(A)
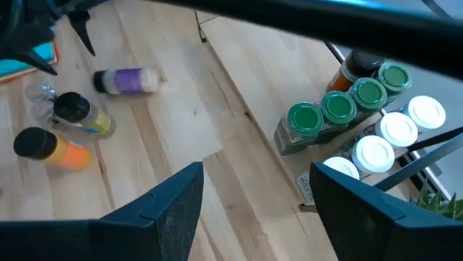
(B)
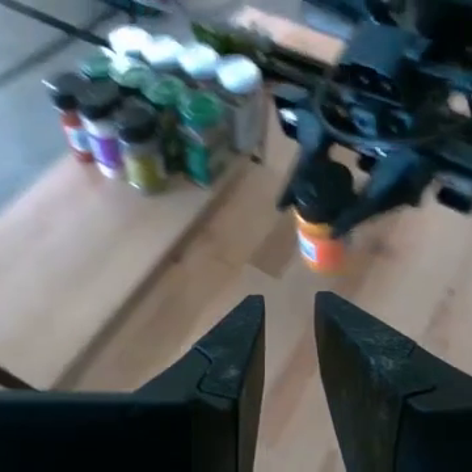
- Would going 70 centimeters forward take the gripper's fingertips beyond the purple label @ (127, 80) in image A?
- yes
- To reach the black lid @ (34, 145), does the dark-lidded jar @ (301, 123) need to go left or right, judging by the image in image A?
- left
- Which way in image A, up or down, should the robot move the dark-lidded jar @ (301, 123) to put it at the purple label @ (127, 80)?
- up
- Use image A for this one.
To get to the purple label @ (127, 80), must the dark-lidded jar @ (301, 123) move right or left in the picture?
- left
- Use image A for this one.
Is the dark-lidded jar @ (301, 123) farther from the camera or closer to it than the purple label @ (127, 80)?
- closer
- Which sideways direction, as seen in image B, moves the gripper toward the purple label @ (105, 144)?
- left
